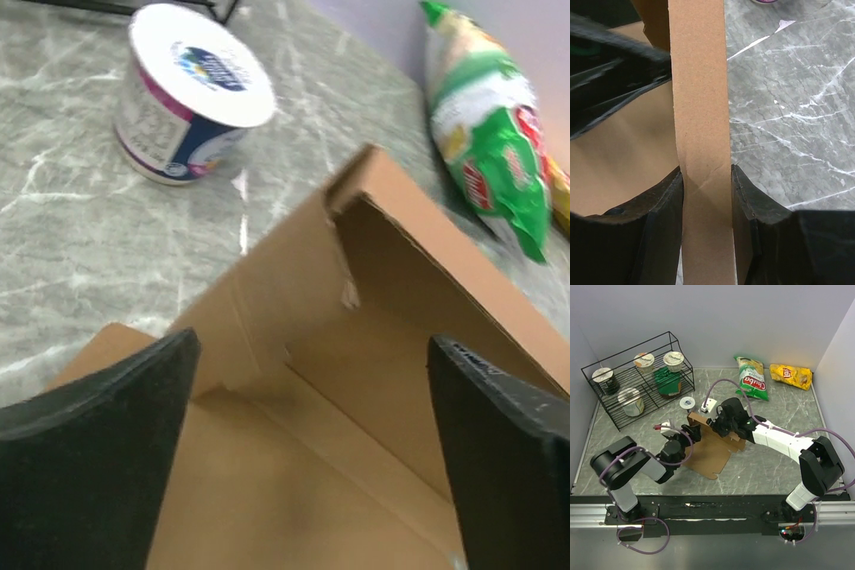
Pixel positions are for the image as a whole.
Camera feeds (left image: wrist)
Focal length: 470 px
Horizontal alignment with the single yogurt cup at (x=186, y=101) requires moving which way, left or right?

Left

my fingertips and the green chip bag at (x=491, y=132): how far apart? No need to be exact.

33cm

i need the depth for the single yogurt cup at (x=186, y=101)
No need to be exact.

20cm

